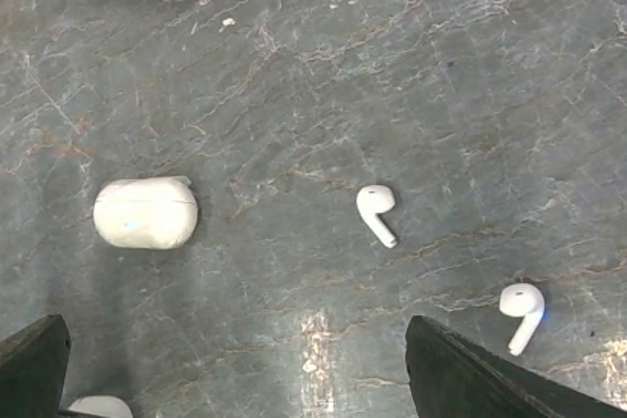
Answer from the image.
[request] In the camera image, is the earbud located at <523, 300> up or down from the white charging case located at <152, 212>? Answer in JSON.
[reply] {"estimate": "down"}
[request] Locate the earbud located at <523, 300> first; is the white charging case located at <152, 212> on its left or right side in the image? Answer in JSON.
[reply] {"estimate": "left"}
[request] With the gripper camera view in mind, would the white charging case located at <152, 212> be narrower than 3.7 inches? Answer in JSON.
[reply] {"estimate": true}
